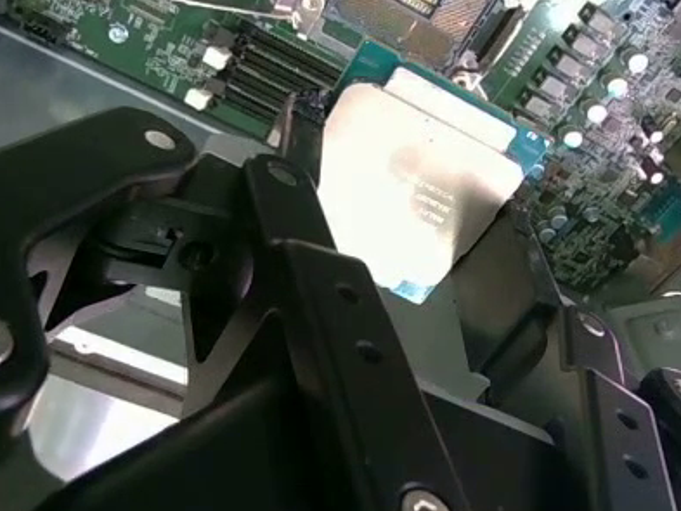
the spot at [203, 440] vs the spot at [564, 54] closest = spot at [203, 440]
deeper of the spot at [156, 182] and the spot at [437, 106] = spot at [437, 106]
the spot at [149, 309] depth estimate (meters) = 0.205
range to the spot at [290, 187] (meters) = 0.111
